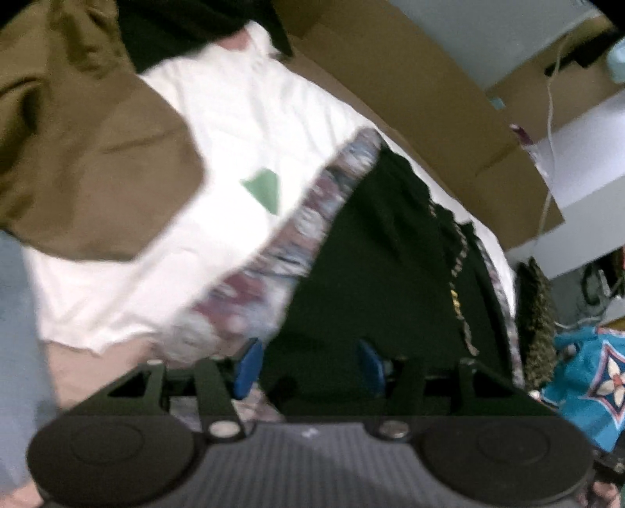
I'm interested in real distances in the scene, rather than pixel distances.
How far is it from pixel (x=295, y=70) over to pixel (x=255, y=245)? 16.5 inches.
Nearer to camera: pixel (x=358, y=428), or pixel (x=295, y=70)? Pixel (x=358, y=428).
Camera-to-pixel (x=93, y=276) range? 6.4 inches.
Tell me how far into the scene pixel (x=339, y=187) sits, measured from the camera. 12.6 inches.
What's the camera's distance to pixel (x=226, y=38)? 10.8 inches.
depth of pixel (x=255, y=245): 9.8 inches.
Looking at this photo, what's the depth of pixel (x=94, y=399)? 2.5 inches.
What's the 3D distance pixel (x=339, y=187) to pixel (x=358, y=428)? 11.6 inches.
